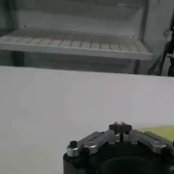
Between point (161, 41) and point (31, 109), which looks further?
point (161, 41)

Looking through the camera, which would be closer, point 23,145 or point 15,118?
point 23,145

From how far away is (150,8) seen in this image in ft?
3.236

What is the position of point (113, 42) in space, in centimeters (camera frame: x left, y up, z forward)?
(-17.9, 29.4, 102.7)

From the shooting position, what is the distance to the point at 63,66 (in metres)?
1.294

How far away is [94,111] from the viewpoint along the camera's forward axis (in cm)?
31.1

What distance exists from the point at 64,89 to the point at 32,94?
0.068 metres

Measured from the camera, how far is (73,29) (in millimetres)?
1189

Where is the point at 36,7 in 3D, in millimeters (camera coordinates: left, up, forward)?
(341, 549, 1140)

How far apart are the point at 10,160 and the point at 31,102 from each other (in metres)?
0.131

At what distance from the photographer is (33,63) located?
1.295m

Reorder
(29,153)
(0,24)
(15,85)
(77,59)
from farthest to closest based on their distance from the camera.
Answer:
(77,59) → (0,24) → (15,85) → (29,153)

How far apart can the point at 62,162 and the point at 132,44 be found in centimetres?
95.7

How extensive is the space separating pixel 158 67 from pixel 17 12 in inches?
40.19

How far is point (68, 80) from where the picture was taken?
16.62 inches

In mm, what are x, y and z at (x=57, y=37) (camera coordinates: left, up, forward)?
(181, 311, 1023)

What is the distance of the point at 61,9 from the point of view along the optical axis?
3.714 ft

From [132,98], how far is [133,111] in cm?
4.9

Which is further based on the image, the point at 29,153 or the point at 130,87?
the point at 130,87

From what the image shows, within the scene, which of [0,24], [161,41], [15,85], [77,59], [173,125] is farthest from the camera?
[77,59]

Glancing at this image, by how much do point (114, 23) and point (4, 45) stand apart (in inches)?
28.54

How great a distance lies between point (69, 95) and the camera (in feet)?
1.177

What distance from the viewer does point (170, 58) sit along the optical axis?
1099mm
